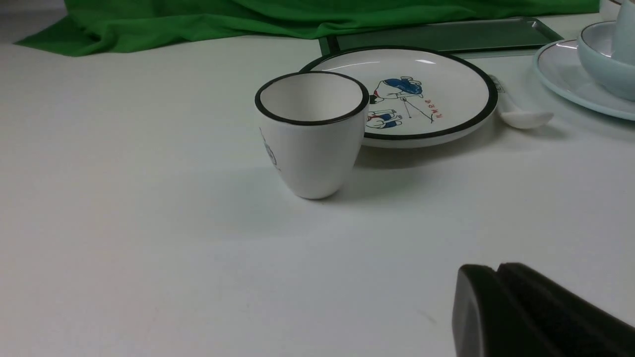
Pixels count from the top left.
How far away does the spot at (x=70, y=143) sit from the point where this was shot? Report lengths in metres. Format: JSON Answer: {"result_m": 0.397}
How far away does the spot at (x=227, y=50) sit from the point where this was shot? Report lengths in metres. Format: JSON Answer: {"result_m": 0.549}
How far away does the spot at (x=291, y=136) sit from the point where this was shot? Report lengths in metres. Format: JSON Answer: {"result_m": 0.276}
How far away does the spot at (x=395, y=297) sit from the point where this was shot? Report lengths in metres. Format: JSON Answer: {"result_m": 0.265}
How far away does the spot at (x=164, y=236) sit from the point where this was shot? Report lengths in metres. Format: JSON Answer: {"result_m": 0.307}
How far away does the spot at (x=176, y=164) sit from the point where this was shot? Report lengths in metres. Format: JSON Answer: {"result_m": 0.370}
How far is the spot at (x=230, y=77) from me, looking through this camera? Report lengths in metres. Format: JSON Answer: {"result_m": 0.493}
